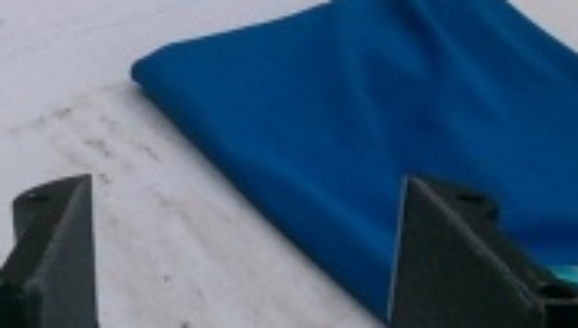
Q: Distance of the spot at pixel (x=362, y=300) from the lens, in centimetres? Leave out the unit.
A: 22.3
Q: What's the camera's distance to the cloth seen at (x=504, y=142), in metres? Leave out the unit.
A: 0.302
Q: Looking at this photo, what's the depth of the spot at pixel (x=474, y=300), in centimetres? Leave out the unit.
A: 9.2
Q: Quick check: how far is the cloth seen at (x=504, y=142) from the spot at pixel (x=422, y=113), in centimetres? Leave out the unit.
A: 3.4
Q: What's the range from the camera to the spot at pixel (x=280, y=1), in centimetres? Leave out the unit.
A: 36.0
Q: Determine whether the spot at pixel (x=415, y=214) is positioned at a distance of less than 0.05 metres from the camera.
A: No.
